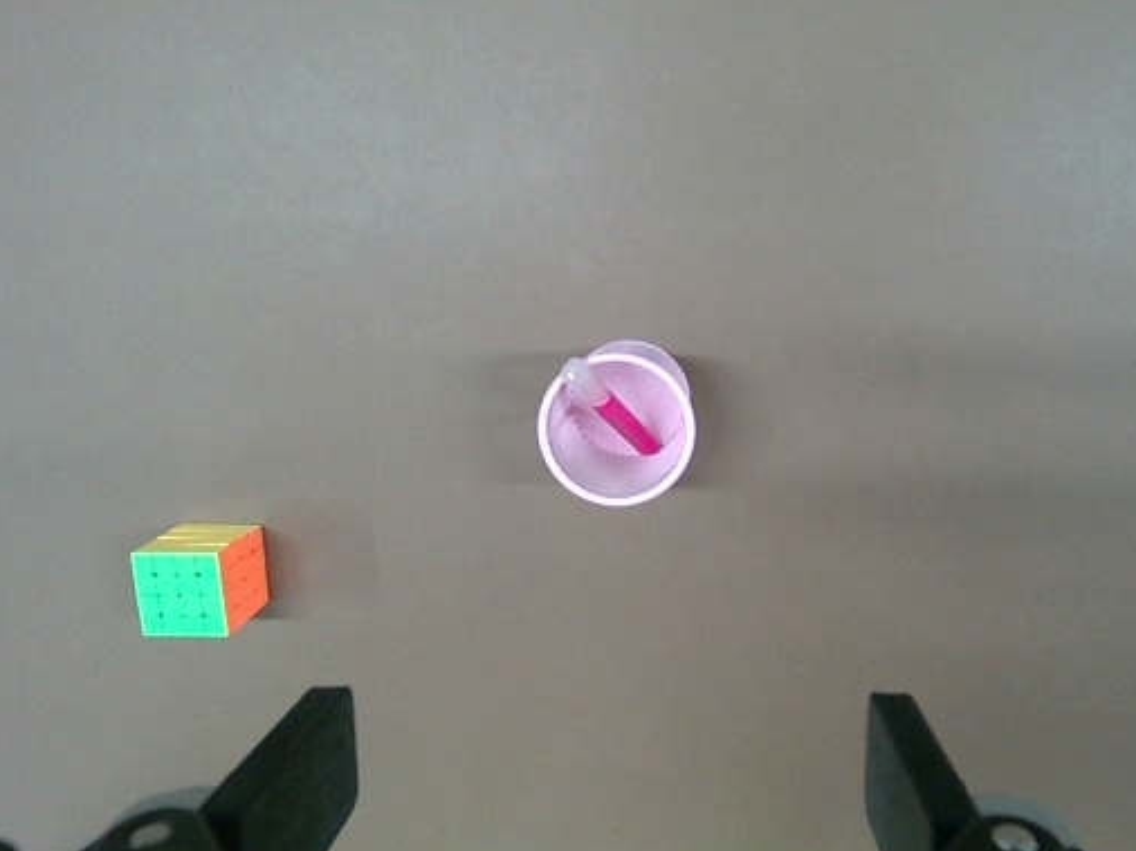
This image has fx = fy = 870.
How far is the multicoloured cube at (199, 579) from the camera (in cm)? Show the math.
Physical size ≈ 7.8 cm
Edge pixels: (199, 524), (199, 636)
Size in pixels = 636 − 524 = 112 px
Distance = focal length × physical size ÷ size in pixels = 870 × 7.8 ÷ 112 = 60.6 cm
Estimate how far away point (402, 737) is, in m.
0.650
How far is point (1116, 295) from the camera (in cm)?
57.1
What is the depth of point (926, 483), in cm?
60.0
